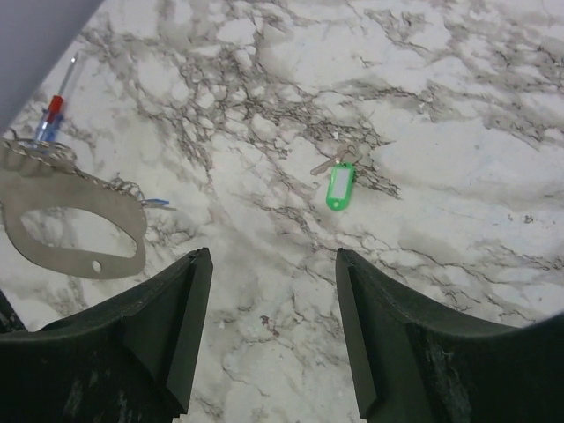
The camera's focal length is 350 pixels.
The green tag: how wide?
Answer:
0.023 meters
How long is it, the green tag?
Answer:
0.047 meters
